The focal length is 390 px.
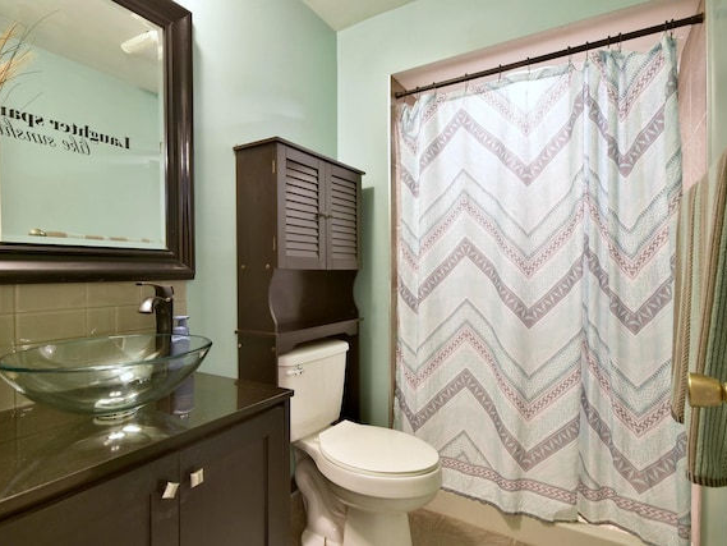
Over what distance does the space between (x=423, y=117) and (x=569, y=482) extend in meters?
1.73

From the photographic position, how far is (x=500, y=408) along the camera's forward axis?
5.52 ft

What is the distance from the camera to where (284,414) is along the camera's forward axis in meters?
1.01

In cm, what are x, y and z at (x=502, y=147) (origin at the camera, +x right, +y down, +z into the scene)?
(62, -55, 171)

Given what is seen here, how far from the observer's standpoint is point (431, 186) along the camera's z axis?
1874 mm

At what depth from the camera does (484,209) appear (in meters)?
1.74

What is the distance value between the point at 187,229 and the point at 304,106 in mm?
933

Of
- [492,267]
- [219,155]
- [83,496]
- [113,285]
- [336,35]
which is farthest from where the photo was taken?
[336,35]

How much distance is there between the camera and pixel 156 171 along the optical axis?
124 centimetres

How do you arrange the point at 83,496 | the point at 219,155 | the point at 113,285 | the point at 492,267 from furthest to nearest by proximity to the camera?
the point at 492,267 > the point at 219,155 > the point at 113,285 > the point at 83,496

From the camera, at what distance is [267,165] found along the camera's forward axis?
1.45m

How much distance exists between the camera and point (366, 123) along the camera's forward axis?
2020 mm

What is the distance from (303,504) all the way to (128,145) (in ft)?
5.25

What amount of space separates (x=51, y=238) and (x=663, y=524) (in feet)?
7.20

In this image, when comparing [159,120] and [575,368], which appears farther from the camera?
[575,368]

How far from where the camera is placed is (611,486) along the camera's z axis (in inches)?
59.5

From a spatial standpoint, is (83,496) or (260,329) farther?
(260,329)

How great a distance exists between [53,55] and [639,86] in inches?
75.8

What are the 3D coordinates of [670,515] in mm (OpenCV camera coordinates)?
(1118, 885, 1404)

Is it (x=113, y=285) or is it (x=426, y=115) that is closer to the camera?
(x=113, y=285)

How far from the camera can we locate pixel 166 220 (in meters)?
1.26

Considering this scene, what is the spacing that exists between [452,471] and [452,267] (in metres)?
0.94

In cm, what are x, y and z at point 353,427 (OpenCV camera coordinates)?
(-4, 67, 167)
